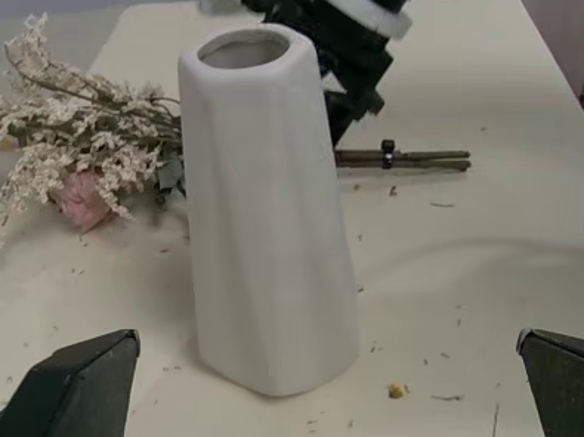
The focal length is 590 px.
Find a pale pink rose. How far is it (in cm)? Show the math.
Location: (80, 200)
Edge pixels: (68, 177), (100, 222)
Size in the image = sqrt((100 - 68)^2 + (222 - 177)^2) = 55 px
Physical size: about 3.1 cm
Depth = focal length * physical size / size in the image = 590 * 3.1 / 55 = 33.3 cm
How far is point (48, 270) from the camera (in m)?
0.339
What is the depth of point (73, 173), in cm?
33.0
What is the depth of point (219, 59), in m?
0.187
